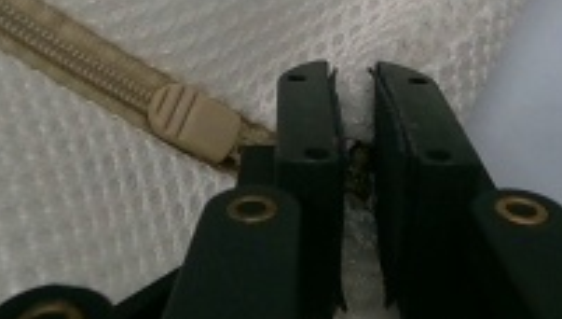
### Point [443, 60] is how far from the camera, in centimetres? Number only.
10.9

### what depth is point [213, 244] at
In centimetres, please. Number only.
6.7

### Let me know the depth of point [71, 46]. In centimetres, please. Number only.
11.5

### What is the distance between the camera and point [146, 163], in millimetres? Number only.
111

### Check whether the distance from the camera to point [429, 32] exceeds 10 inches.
No

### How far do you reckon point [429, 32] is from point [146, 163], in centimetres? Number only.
5.8

